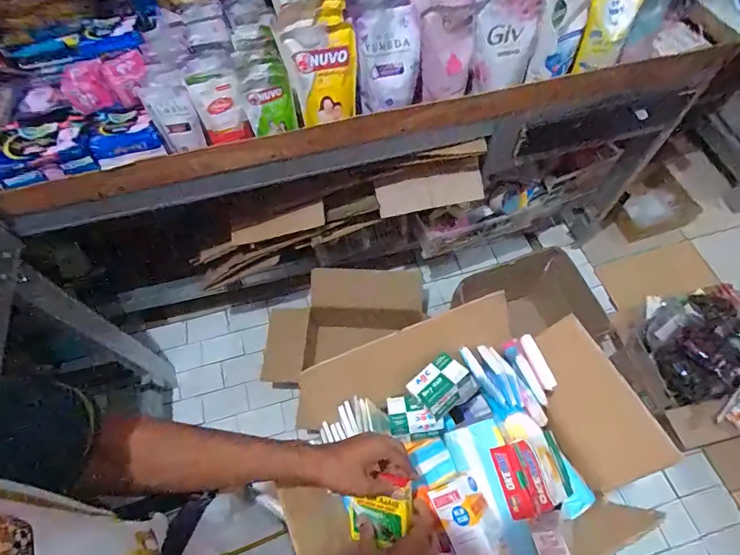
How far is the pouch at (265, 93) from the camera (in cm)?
80.9
